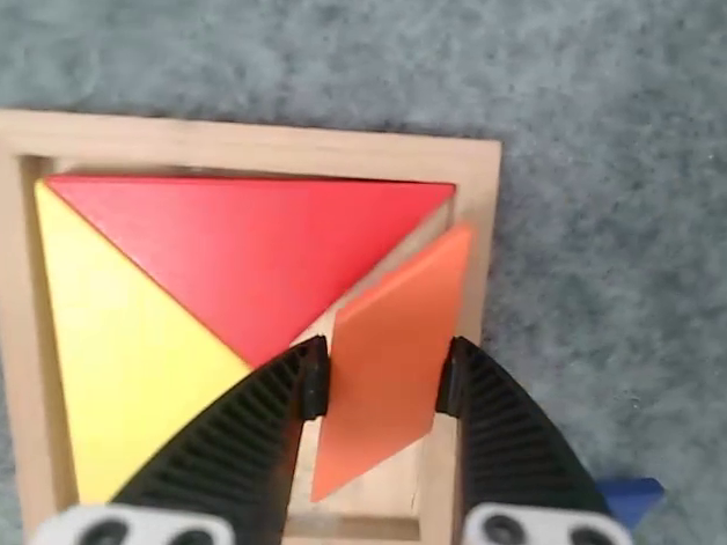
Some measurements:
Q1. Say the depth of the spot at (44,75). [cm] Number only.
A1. 12.7

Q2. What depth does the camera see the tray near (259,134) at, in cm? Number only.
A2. 12.5

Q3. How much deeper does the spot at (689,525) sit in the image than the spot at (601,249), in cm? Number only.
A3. 2.4

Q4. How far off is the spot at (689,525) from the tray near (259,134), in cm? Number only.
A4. 17.5

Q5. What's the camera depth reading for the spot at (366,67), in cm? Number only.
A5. 12.8

